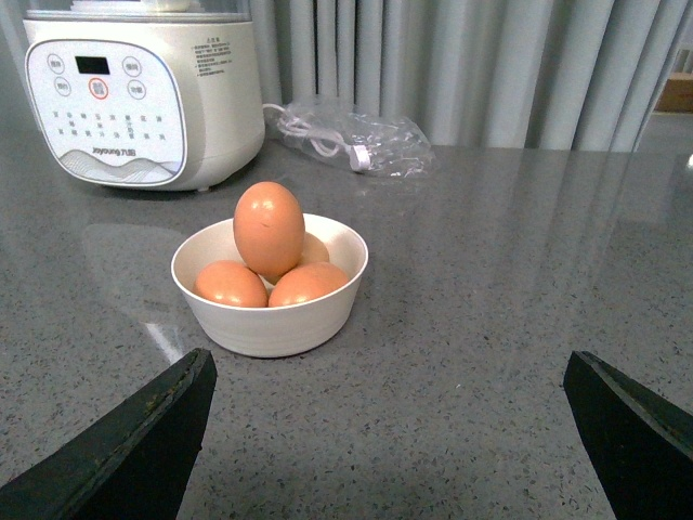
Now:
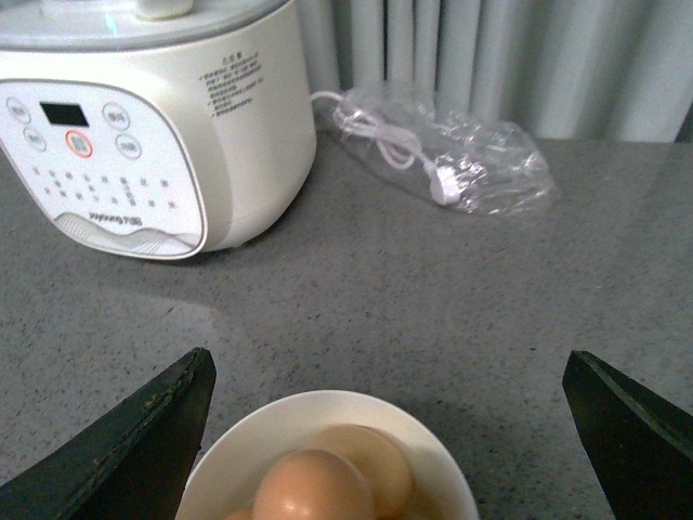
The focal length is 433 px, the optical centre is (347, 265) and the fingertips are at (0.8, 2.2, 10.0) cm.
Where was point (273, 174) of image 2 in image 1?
[234, 131]
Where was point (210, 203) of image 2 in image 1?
[190, 137]
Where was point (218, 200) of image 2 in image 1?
[195, 138]
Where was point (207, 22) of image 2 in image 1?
[198, 14]
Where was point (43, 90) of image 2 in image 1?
[80, 47]
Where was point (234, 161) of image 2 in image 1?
[209, 112]
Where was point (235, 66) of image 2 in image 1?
[214, 46]
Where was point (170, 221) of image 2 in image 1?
[159, 151]
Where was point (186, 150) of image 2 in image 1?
[179, 93]
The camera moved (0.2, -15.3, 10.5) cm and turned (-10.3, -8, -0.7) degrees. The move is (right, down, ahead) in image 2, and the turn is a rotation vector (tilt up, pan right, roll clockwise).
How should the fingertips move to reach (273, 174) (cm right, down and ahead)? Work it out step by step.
In image 1: (234, 131)
Lens distortion: small
Corrected for the turn = (234, 131) rotated by (10.3, 8, 0.7) degrees = (293, 44)
Shift in y = 44 − 174 = -130 px
Pixels from centre = 44 − 265 = -221 px
Depth = (focal length × move down − pixels from centre × move ahead) ÷ shift = (433 × (-15.3) − (-221) × 10.5) ÷ (-130) = (-6624.9 − (-2320.5)) ÷ (-130) = -4304.4 ÷ (-130) = 33.1 cm
Right of the camera = (x − centre x) × depth ÷ focal length = (273 − 347) × 33.1 ÷ 433 = -5.7 cm
Down from the camera = (y − centre y) × depth ÷ focal length = (174 − 265) × 33.1 ÷ 433 = -7.0 cm
From the fingertips = (right, down, depth) − fingertips = (-5.7, -7.0, 33.1) − (0.8, 2.2, 10.0) = (-6.5, -9.2, 23.1) cm
If I closed now, would that point be between the fingertips? no
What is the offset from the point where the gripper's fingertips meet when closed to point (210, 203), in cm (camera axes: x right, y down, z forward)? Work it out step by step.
In image 1: (190, 137)
Lens distortion: small
Corrected for the turn = (190, 137) rotated by (10.3, 8, 0.7) degrees = (249, 52)
Shift in y = 52 − 203 = -151 px
Pixels from centre = 52 − 265 = -213 px
Depth = (focal length × move down − pixels from centre × move ahead) ÷ shift = (433 × (-15.3) − (-213) × 10.5) ÷ (-151) = (-6624.9 − (-2236.5)) ÷ (-151) = -4388.4 ÷ (-151) = 29.1 cm
Right of the camera = (x − centre x) × depth ÷ focal length = (210 − 347) × 29.1 ÷ 433 = -9.2 cm
Down from the camera = (y − centre y) × depth ÷ focal length = (203 − 265) × 29.1 ÷ 433 = -4.2 cm
From the fingertips = (right, down, depth) − fingertips = (-9.2, -4.2, 29.1) − (0.8, 2.2, 10.0) = (-10.0, -6.4, 19.1) cm
If I closed now, would that point be between the fingertips? no
